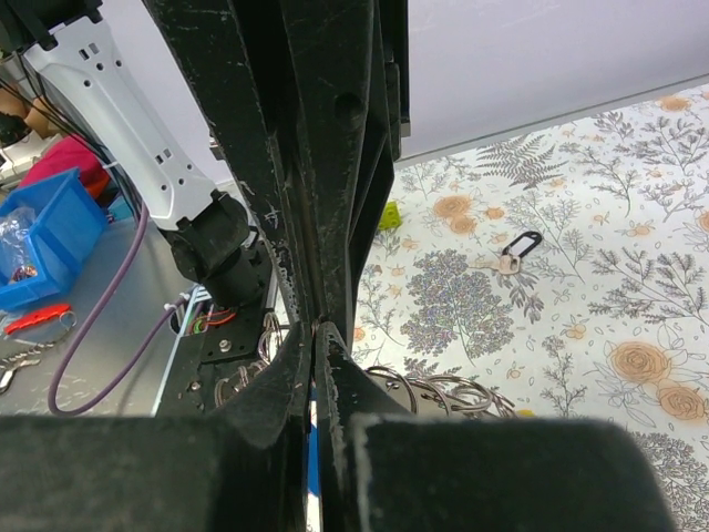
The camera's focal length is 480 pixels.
depth from camera for the spot at 84,171
[A] 45.8 cm
[B] 12.1 cm
[C] 89.1 cm
[D] 23.6 cm
-> [C]
From the camera's point of view, which is nearer: the spot at 708,396 or the spot at 187,364?
[A] the spot at 708,396
[B] the spot at 187,364
-> [A]
Is the spot at 316,95 more distant from the camera than 7.7 cm?
[A] Yes
[B] No
-> [A]
Estimate depth: the spot at 576,152.
[A] 36.2 cm
[B] 61.2 cm
[C] 103.6 cm
[D] 175.1 cm
-> [B]
Find the depth of the spot at 577,23.
[A] 309.1 cm
[B] 112.8 cm
[C] 186.7 cm
[D] 68.2 cm
-> [D]
